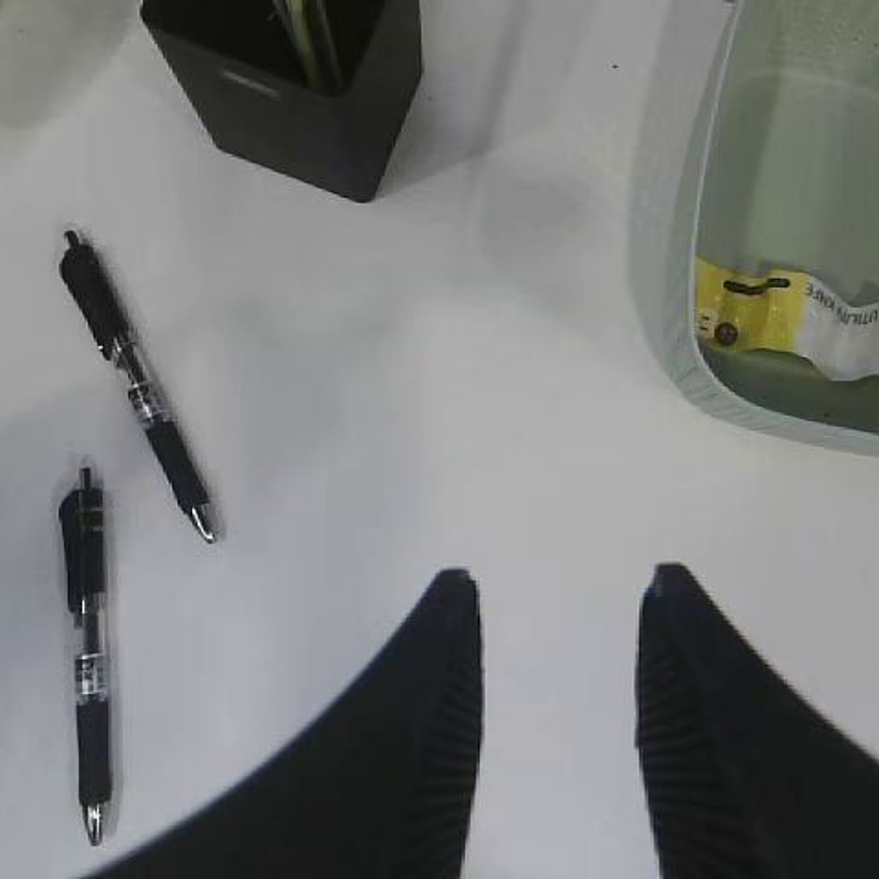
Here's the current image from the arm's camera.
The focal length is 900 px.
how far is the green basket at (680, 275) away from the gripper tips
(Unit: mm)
Distance is 245 mm.

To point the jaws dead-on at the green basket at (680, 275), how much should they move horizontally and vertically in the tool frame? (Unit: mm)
Go 53 mm to the right and 26 mm down.

